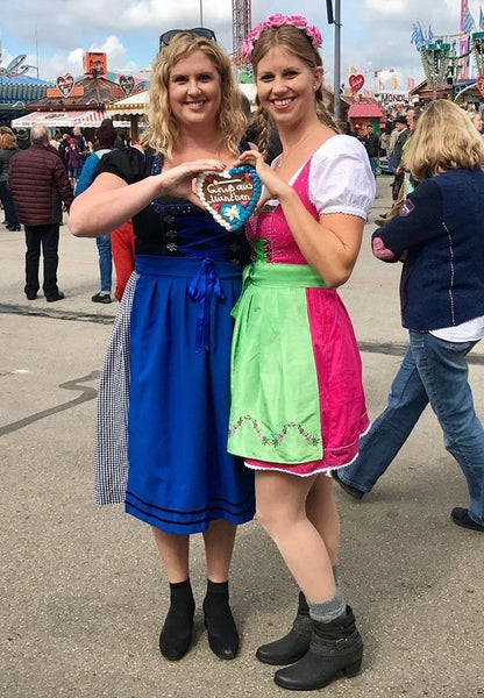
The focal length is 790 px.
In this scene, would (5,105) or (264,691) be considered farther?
(5,105)

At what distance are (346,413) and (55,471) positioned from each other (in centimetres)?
215

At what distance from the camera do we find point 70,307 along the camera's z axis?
302 inches

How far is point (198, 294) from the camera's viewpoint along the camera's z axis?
2.18m

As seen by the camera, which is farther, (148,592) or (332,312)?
(148,592)

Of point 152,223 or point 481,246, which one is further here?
point 481,246

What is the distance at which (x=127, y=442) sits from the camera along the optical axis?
242 cm

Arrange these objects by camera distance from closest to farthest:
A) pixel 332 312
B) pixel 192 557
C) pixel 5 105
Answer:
pixel 332 312 < pixel 192 557 < pixel 5 105

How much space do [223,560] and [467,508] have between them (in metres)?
1.31

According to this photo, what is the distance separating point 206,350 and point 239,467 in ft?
1.17

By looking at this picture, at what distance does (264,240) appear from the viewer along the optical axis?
6.87 feet

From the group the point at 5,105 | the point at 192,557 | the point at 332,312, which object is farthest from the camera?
the point at 5,105

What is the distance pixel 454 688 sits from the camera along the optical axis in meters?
2.25

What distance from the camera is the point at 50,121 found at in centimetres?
3481

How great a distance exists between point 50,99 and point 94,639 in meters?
45.8

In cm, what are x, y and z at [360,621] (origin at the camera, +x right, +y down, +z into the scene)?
(39, 89, 260)

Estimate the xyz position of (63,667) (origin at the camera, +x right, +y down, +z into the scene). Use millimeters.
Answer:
(-533, 949, 2371)

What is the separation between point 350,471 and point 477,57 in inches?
1641

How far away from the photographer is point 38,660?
7.89 ft

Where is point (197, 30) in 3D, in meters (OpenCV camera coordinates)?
(-0.13, -0.89, 2.23)

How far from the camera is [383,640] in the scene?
249cm

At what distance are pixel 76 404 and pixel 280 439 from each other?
3.00 m

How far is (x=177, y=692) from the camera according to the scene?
2.25m
